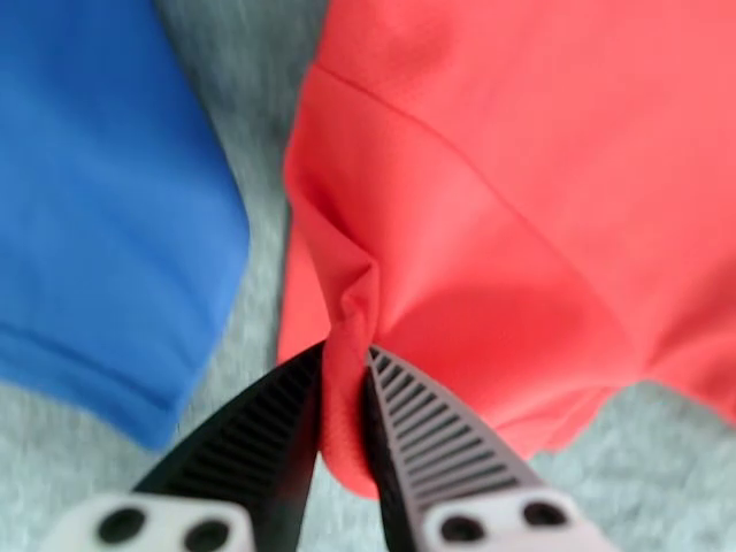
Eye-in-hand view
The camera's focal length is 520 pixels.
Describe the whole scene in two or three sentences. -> A gripper with dark, ridged fingers is pinching a fold of red fabric that has a visible seam. A piece of blue fabric lies to the left, and both are on a grey, textured surface.
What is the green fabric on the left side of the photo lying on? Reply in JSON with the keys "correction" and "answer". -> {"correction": "The fabric on the left is blue, not green.", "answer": "It is lying on a grey, textured surface."}
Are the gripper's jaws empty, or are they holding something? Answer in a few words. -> Holding something, pinched between them
Please tell me the depth of the red shirt @ (506,194) as seen from the camera. -> 146 millimeters from the camera.
